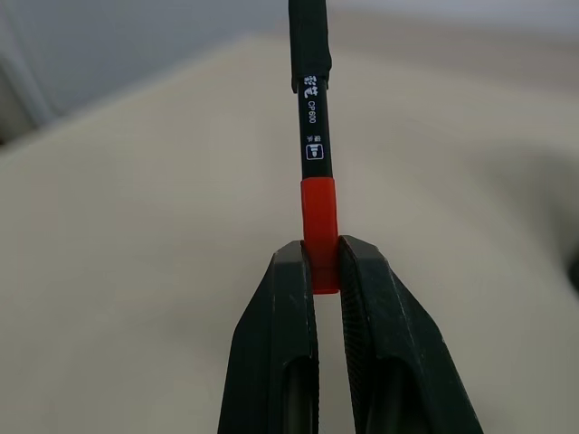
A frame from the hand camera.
additional distance the point at [304, 179] beyond the point at [294, 263] (cm) = 2.1
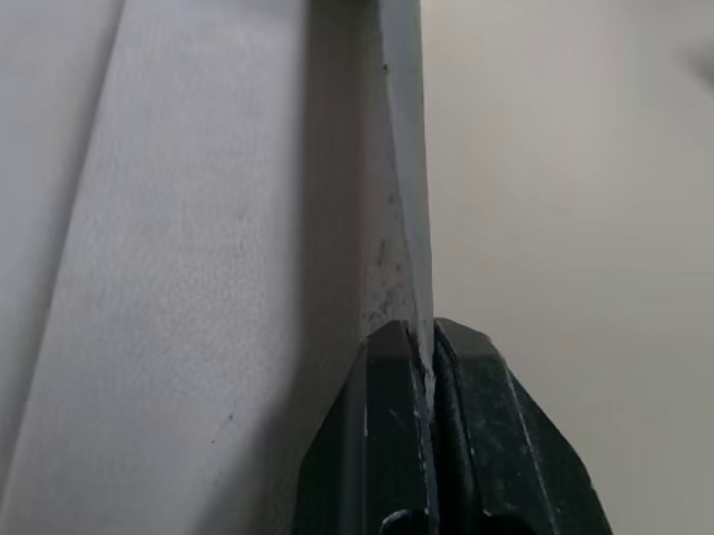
additional distance the point at [310, 28] beyond the point at [439, 435] (cm) = 6.9
